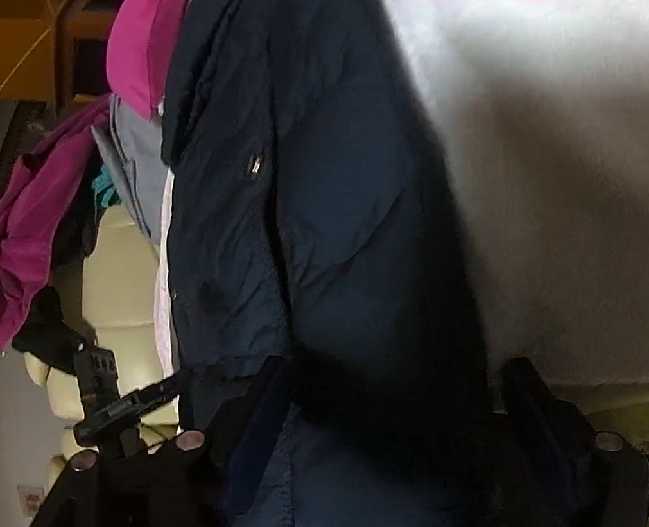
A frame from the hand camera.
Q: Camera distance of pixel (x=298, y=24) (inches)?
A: Approximately 6 inches
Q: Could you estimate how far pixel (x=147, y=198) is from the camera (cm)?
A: Approximately 83 centimeters
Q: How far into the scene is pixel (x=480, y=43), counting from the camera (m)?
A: Approximately 0.08 meters
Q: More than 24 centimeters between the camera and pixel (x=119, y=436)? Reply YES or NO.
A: YES
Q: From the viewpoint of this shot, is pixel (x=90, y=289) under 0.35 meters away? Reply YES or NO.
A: NO
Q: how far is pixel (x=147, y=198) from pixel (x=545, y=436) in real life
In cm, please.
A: Approximately 90 centimeters
